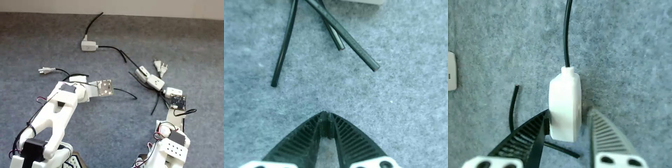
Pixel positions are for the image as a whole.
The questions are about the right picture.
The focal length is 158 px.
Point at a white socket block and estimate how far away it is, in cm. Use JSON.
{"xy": [565, 105], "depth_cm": 11.5}
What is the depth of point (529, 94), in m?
0.18
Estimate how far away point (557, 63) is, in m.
0.15
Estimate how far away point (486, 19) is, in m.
0.18
